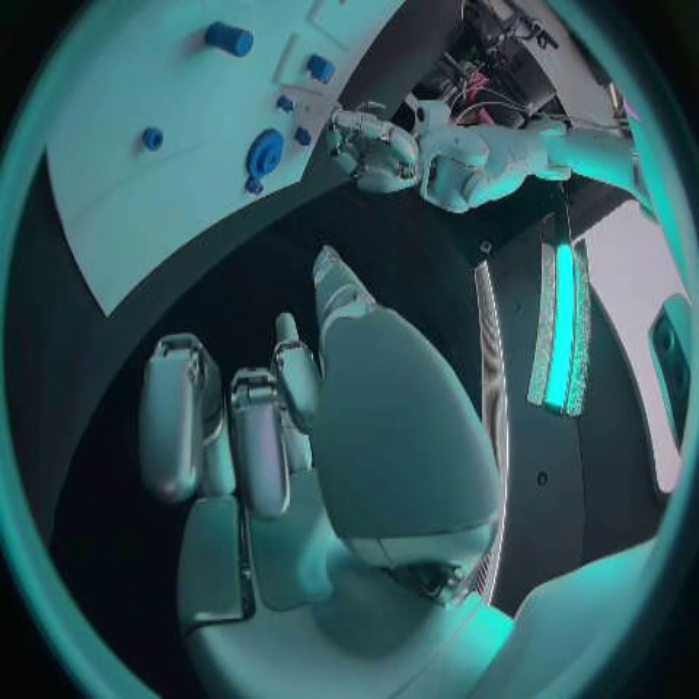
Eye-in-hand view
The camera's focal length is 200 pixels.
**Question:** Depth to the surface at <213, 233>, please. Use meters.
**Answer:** The surface at <213, 233> sits about 0.243m away.

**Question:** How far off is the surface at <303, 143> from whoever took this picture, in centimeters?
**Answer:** 23.6cm or so.

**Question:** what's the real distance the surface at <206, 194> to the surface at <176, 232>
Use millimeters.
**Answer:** Just about 49mm.

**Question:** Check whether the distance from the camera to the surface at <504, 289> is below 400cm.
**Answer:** yes

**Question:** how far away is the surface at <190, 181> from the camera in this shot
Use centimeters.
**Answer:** Depth: 13.5cm.

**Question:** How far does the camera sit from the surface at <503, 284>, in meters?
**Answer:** Approximately 1.946m.

